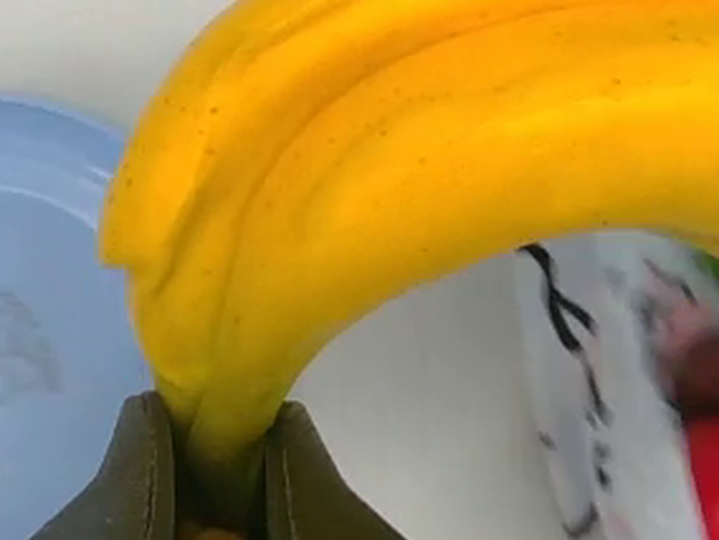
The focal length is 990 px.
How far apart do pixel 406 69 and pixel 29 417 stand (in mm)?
282

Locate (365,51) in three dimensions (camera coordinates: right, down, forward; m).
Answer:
(0.000, -0.028, 0.126)

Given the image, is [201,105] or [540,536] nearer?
[201,105]

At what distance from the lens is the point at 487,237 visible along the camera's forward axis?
11.9cm

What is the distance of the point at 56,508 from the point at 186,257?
26.7cm

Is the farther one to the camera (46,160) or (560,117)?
(46,160)

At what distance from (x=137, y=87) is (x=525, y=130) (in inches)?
12.41

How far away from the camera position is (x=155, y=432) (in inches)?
4.85

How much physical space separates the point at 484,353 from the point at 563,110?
32.7 centimetres

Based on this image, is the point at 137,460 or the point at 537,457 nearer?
the point at 137,460

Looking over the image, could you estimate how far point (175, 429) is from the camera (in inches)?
5.15

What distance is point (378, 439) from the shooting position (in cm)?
41.2

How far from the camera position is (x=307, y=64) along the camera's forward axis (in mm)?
124

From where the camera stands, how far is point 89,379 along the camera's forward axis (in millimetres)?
372

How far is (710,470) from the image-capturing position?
380mm

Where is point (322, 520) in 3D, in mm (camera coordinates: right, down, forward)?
(-4, 24, 96)

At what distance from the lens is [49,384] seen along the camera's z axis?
36.7cm
